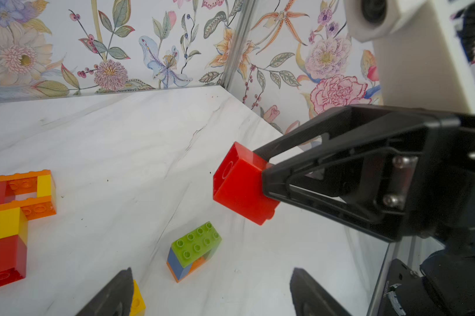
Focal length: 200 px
fingers-to-red lego brick at pixel (237, 177) vertical offset, tool frame	up 0.03 meters
hand lateral shift for the yellow brick at pixel (6, 223)	left 0.25 meters
the red lego brick at pixel (237, 177) horizontal side vs hand	right
the lime green lego brick at pixel (202, 239) approach depth from the fingertips	0.14 meters
the yellow brick at pixel (6, 223) camera range	0.24 meters
the red lego brick at pixel (237, 177) forward separation from the jaw tips along the tool axis	0.04 meters
